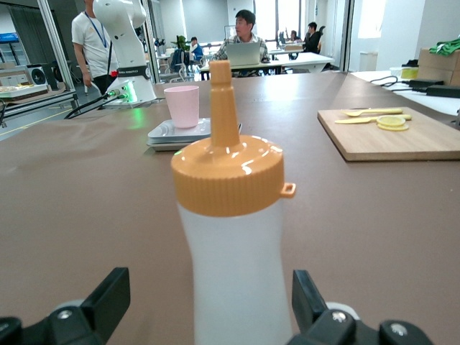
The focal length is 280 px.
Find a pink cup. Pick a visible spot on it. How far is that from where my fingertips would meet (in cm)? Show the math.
Where the fingertips would meet: at (213, 274), depth ~ 16.4 cm
Pink cup: at (182, 98), depth ~ 58.6 cm
Ahead = object depth - fingertip depth = 58.6 - 16.4 = 42.2 cm
Right of the fingertips ~ -9.2 cm
Down from the fingertips ~ -21.8 cm
Straight-line distance = sqrt(ahead**2 + right**2 + down**2) = sqrt(42.2**2 + (-9.2)**2 + (-21.8)**2) = 48.4 cm
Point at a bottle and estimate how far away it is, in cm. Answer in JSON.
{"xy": [232, 190], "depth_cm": 11.0}
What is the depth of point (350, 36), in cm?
157.7
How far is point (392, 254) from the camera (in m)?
0.28
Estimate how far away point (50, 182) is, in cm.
49.9
